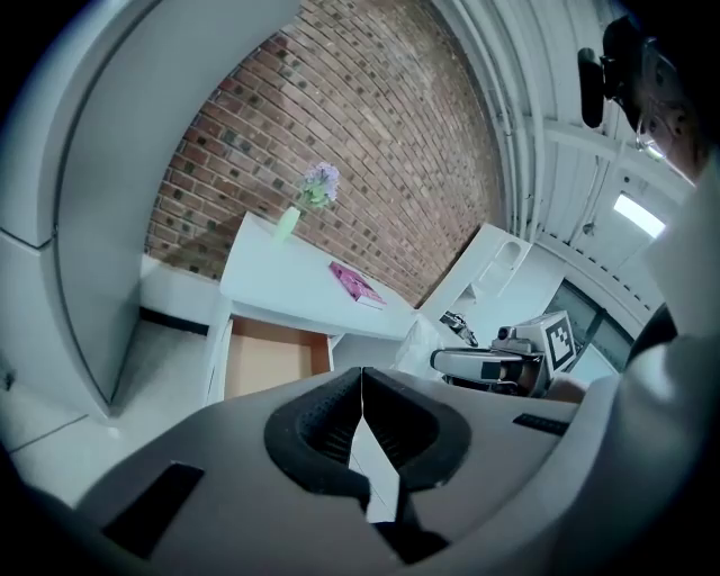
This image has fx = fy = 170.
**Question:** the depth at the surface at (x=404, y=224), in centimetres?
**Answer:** That's 117.2 centimetres.

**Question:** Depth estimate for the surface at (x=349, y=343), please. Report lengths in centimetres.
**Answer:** I'd say 112.6 centimetres.

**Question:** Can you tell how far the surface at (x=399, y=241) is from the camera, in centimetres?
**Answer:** It's about 124.7 centimetres away.

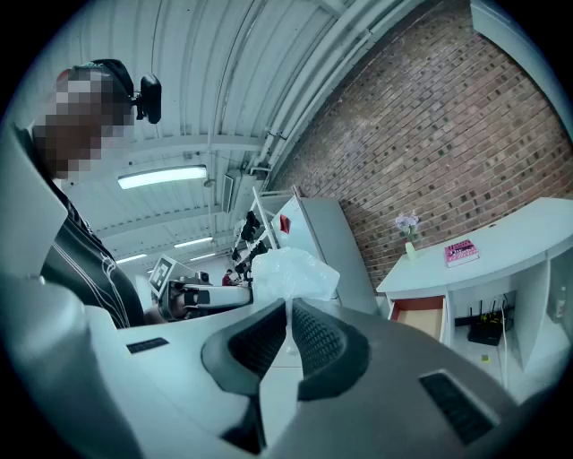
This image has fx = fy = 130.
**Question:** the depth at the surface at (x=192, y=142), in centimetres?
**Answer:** That's 139.5 centimetres.

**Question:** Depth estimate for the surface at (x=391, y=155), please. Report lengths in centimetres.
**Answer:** I'd say 91.2 centimetres.

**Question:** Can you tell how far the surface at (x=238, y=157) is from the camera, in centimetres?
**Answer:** It's about 215.7 centimetres away.

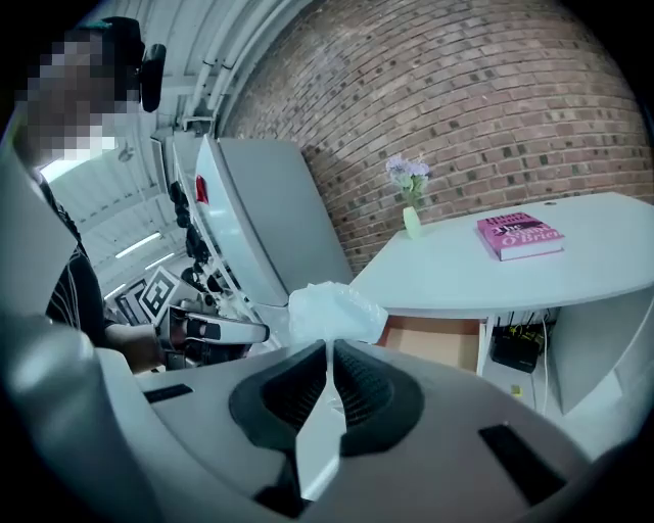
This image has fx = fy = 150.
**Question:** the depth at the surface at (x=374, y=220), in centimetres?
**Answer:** That's 90.1 centimetres.

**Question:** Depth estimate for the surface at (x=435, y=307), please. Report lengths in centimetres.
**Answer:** I'd say 24.5 centimetres.

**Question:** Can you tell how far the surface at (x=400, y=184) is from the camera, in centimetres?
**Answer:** It's about 54.0 centimetres away.

